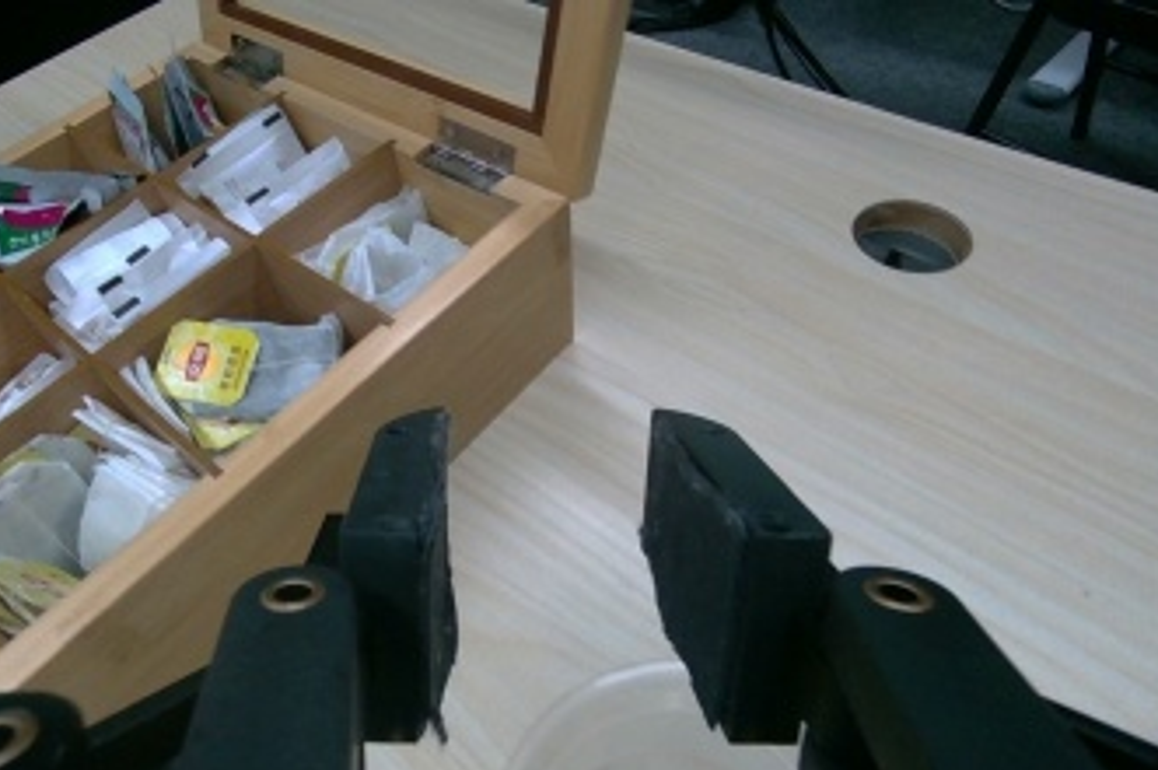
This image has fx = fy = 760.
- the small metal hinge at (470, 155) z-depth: 287 mm.
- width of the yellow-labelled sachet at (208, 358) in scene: 32 mm.
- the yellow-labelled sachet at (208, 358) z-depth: 255 mm.
